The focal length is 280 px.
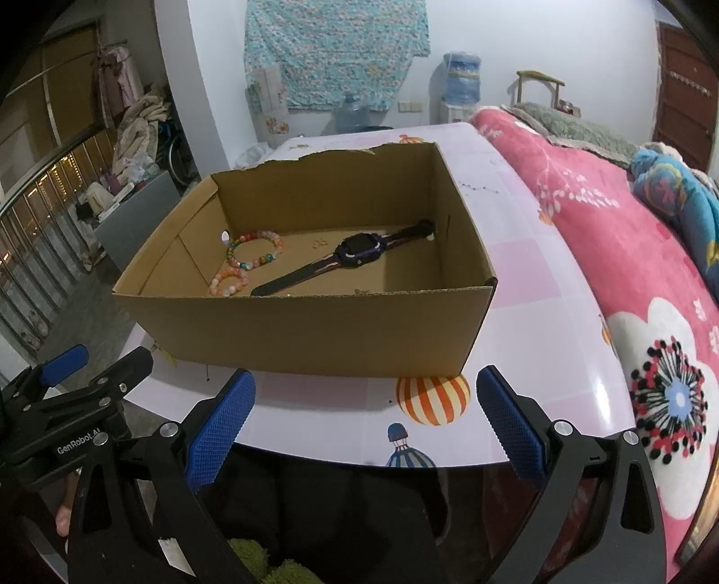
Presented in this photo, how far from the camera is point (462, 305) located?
0.14 m

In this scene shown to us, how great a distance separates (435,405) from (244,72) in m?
2.34

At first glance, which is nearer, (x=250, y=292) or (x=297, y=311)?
(x=297, y=311)

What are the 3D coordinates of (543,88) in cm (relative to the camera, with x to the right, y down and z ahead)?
(130.7, -154.8, 130.5)

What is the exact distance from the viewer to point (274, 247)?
35.2 cm

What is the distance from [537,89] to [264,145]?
2.06 metres

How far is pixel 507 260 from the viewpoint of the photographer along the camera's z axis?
11.29 inches

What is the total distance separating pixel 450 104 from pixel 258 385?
1970 millimetres

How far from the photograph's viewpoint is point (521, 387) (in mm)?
194

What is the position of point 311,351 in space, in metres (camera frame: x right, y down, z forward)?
(-0.041, 0.041, 0.193)

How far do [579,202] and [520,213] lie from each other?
10.7 cm

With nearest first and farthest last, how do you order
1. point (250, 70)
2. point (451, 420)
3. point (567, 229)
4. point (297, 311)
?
point (297, 311)
point (451, 420)
point (567, 229)
point (250, 70)

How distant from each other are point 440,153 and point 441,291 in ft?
0.60

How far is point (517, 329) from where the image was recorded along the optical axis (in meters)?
0.23

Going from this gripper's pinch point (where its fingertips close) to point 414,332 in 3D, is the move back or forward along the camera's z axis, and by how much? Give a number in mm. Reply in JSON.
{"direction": "forward", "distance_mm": 34}

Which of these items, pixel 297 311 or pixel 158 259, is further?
pixel 158 259

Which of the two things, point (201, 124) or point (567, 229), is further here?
point (201, 124)

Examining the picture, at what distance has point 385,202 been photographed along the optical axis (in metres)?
0.33

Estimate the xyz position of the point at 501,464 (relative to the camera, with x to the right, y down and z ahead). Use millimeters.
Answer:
(100, 127, 162)

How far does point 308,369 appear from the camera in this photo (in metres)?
0.22

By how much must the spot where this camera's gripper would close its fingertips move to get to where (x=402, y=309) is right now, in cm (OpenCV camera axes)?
(1.7, -2.9, 1.7)

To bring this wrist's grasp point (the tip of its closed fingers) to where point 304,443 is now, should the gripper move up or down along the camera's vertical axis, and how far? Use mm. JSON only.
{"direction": "down", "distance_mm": 80}

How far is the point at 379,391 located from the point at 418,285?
0.386 feet

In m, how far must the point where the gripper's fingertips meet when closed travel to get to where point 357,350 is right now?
0.06

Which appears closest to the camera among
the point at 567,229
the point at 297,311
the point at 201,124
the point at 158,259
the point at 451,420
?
the point at 297,311

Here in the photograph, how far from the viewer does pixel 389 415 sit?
0.20 metres

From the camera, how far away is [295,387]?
0.734ft
